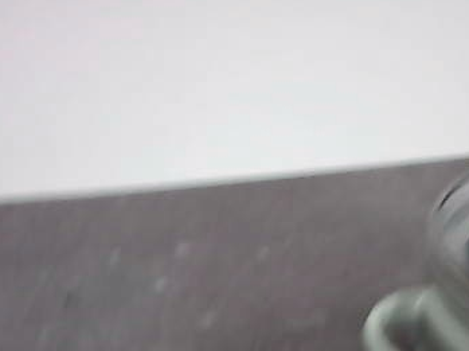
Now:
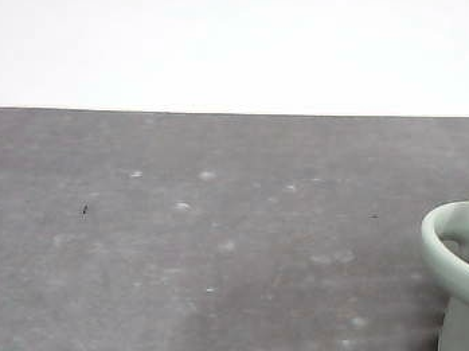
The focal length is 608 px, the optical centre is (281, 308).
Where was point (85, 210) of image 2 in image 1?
[68, 299]
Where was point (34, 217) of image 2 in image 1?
[20, 311]
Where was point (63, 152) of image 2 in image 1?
[43, 241]
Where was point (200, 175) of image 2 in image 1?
[176, 250]
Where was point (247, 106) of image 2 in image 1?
[216, 174]
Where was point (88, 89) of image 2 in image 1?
[62, 174]
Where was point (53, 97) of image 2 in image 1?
[29, 185]
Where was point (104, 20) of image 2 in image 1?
[71, 110]
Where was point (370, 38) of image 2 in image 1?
[324, 100]
